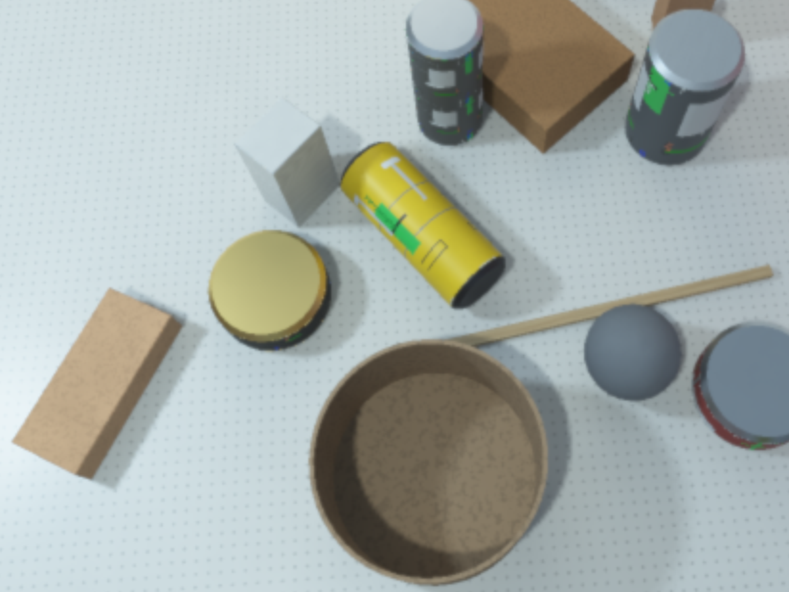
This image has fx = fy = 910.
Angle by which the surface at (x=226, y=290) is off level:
0 deg
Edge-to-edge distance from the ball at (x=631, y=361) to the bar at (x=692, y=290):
13 mm
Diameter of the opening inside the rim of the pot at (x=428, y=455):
140 mm
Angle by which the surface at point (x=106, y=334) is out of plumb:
90 deg
